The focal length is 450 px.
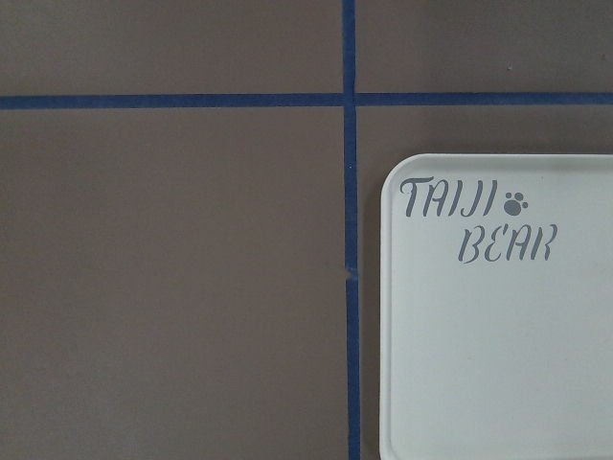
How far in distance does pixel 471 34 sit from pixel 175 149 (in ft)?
0.81

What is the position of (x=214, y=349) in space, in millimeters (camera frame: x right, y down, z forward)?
(-74, 93, 354)

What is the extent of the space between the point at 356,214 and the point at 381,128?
0.07 m

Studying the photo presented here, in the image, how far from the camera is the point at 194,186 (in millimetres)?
345

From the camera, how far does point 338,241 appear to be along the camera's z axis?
0.35m

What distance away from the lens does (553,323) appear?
1.192ft

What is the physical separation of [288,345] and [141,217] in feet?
0.50

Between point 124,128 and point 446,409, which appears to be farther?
point 446,409

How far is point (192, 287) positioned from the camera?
0.35 m

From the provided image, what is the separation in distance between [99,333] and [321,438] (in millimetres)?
197

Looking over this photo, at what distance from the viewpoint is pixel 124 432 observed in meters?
0.35

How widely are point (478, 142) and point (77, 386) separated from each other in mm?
371

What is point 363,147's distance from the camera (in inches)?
13.73

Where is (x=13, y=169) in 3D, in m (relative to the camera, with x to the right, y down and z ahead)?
(-0.222, -0.048, 0.337)

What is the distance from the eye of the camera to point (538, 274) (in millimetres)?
360

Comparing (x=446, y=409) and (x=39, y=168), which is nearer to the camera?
(x=39, y=168)

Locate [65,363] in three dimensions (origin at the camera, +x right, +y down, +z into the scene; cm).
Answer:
(-19.0, 10.3, 34.9)

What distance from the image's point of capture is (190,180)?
1.129 ft

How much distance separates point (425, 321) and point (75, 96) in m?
0.32

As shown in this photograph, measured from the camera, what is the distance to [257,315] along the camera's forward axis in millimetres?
354
